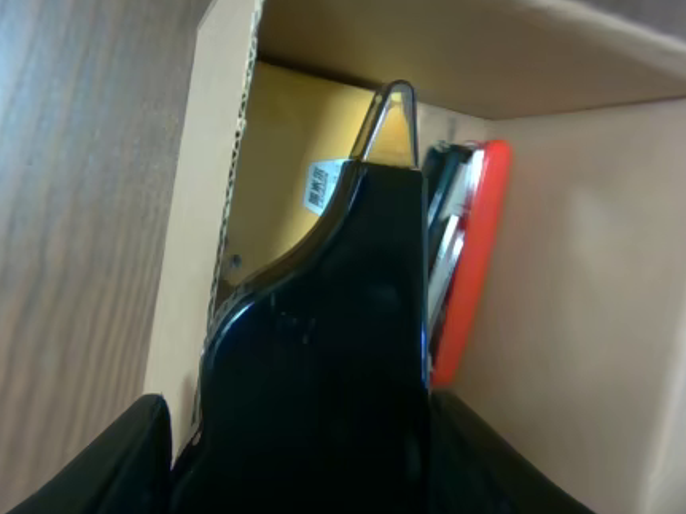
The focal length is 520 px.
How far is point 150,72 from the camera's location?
0.572ft

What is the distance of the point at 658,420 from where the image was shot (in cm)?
16.0

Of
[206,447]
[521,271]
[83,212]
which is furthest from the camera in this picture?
[521,271]

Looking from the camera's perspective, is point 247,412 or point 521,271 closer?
point 247,412

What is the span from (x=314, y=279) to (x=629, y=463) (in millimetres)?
133

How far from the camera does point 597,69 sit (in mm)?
147

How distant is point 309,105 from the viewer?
7.26 inches

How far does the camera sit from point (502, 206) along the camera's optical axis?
8.61 inches

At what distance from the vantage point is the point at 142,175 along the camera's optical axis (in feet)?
0.587

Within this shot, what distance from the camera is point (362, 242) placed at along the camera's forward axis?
8.1 cm

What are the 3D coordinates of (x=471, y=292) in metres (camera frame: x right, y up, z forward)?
(0.052, -0.014, 0.218)

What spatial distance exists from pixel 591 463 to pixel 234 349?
143mm

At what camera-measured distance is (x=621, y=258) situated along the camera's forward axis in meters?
0.171

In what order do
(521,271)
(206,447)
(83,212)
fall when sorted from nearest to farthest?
(206,447), (83,212), (521,271)

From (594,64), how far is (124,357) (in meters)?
0.179

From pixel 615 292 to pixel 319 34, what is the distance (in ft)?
0.398

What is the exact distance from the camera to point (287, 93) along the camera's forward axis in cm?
18.1

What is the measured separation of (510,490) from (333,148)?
0.475ft

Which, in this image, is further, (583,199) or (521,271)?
(521,271)

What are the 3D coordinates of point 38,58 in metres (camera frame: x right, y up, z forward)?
(-0.100, 0.066, 0.159)

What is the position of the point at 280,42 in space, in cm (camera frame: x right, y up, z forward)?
(-2.0, 6.7, 15.9)

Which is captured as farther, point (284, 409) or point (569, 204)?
point (569, 204)

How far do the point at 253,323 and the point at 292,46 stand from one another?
11.4 cm
